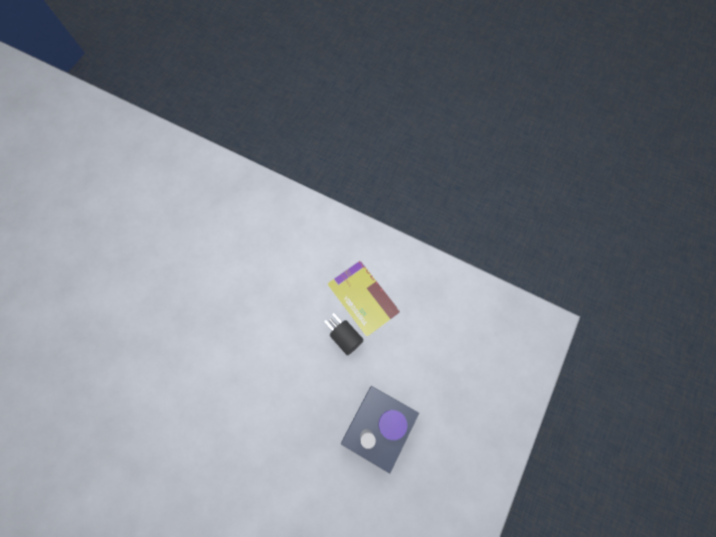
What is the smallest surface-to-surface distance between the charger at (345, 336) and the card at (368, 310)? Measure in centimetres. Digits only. 1.0
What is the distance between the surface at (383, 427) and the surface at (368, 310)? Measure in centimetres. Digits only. 15.0
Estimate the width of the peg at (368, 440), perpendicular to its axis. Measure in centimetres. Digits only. 1.4
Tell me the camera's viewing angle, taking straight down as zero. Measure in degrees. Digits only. 17
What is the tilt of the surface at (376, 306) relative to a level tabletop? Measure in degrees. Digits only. 0
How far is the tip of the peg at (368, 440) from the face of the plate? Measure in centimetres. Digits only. 5.7
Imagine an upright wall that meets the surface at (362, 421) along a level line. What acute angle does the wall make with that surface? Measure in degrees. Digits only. 90
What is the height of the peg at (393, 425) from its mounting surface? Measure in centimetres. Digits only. 1.1
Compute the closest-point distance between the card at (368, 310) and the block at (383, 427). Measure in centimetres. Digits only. 6.1
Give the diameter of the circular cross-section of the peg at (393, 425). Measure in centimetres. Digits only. 2.9
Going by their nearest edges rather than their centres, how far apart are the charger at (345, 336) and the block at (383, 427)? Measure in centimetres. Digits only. 4.5
